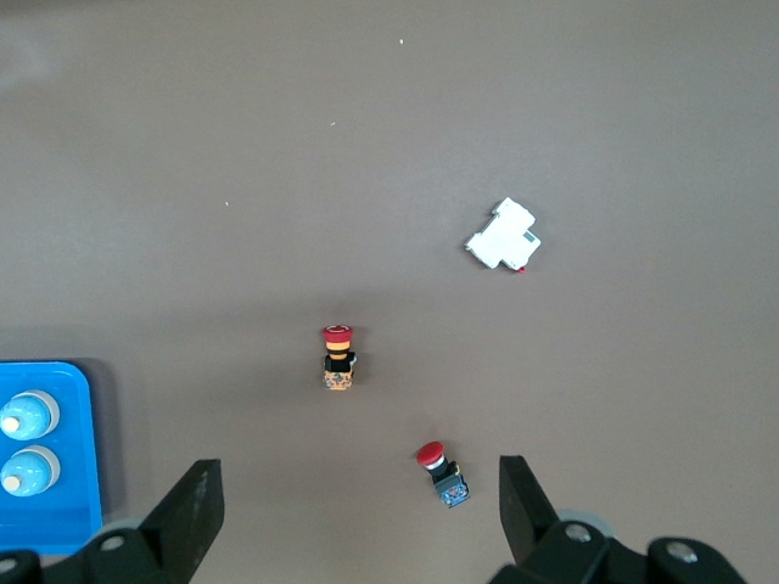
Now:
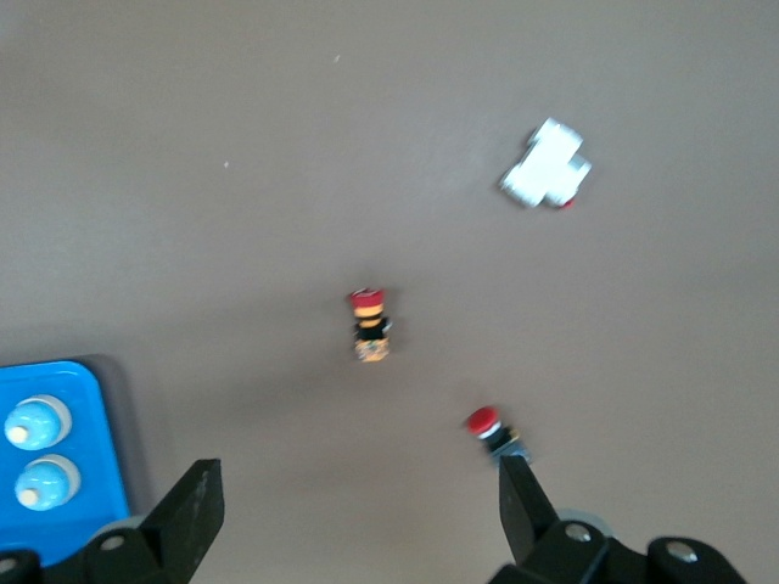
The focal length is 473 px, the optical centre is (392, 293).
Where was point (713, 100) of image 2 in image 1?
[653, 194]
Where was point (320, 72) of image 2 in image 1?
[317, 134]
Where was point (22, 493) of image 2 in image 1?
[6, 479]
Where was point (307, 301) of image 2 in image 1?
[285, 330]
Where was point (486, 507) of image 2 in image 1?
[427, 533]
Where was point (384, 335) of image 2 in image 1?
[349, 368]
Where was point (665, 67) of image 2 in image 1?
[613, 162]
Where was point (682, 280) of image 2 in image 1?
[616, 346]
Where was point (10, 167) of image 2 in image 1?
[36, 185]
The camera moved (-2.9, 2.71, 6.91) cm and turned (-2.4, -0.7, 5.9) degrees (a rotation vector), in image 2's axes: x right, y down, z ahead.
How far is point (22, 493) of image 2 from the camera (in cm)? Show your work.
Match in image 1: (6, 479)
Lens distortion: small
With the camera's turn undone = (6, 479) rotated by (2.4, 0.7, -5.9) degrees = (41, 492)
Disparity in x = 41 - 22 = 19 px
Pixels from centre = 41 - 392 = -351 px
Depth = (focal length * move right - pixels from centre * move ahead) / disparity = (473 * (-2.9) - (-351) * 6.91) / 19 = (-1371.7 - (-2425.41)) / 19 = 1053.71 / 19 = 55.5 cm
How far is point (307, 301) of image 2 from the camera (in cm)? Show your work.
Match in image 1: (285, 330)
Lens distortion: small
With the camera's turn undone = (285, 330) rotated by (2.4, 0.7, -5.9) degrees = (295, 321)
Disparity in y = 321 - 301 = 20 px
Pixels from centre = 321 - 293 = 28 px
Depth = (focal length * move down - pixels from centre * move ahead) / disparity = (473 * 2.71 - 28 * 6.91) / 20 = (1281.83 - 193.48) / 20 = 1088.35 / 20 = 54.4 cm
